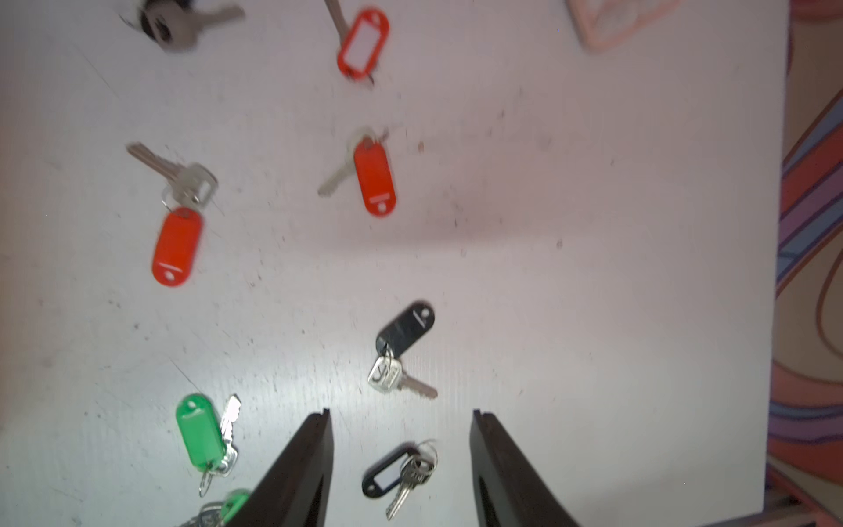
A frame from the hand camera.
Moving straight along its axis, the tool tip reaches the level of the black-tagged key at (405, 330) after 11.1 centimetres.
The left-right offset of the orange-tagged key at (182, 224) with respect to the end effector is 14.5 centimetres to the left.
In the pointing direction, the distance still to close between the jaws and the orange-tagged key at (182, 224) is 11.5 centimetres.
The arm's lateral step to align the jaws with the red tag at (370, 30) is 2.7 centimetres to the left.
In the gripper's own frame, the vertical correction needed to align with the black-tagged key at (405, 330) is 5.0 centimetres down.
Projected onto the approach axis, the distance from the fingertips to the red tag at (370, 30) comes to 18.0 centimetres.
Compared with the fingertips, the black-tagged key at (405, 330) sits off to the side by 0.3 centimetres to the left.
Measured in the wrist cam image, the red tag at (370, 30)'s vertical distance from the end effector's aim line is 13.0 centimetres up.
